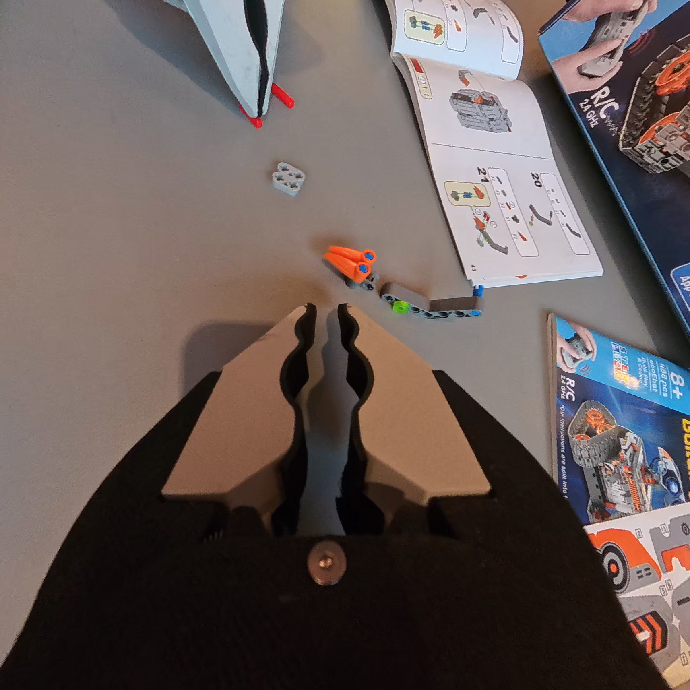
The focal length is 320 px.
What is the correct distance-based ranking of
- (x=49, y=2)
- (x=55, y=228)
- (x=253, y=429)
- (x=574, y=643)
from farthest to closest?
(x=49, y=2) → (x=55, y=228) → (x=253, y=429) → (x=574, y=643)

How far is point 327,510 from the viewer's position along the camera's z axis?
0.136 meters

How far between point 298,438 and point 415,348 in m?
0.109

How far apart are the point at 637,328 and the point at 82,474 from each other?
0.333 metres

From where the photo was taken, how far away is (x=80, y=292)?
0.407 ft

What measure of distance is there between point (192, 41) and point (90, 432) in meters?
0.214

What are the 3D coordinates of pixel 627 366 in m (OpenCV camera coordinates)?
(0.181, 0.013, 0.217)

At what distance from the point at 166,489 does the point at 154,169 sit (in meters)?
0.151

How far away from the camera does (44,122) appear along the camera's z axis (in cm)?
13.6

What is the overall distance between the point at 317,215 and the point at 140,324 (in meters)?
0.103

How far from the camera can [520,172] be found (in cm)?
24.4

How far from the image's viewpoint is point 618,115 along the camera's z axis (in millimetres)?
239

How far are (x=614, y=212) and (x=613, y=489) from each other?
0.731 ft

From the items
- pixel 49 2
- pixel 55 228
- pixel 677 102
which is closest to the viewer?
pixel 55 228

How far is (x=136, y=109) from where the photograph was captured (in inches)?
6.05

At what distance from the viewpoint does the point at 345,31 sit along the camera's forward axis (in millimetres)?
225

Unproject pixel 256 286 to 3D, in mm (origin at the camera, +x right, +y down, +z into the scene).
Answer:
(-43, -28, 151)

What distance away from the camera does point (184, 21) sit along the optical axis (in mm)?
178

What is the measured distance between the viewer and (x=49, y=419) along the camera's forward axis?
0.111 meters

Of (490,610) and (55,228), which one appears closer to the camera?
(490,610)

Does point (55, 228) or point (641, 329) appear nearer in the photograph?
point (55, 228)

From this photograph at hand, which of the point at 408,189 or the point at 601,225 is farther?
the point at 601,225

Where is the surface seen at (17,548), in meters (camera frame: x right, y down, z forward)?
(-0.104, 0.064, 0.100)
